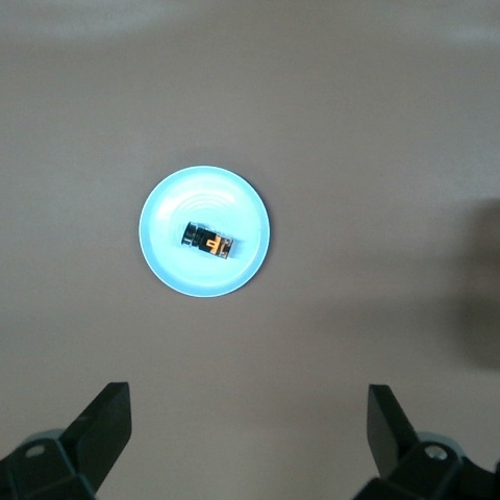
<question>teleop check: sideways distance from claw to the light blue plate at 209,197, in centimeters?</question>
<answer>left by 8.2 cm</answer>
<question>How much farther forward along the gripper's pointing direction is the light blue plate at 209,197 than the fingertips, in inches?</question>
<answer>approximately 16.7 in</answer>
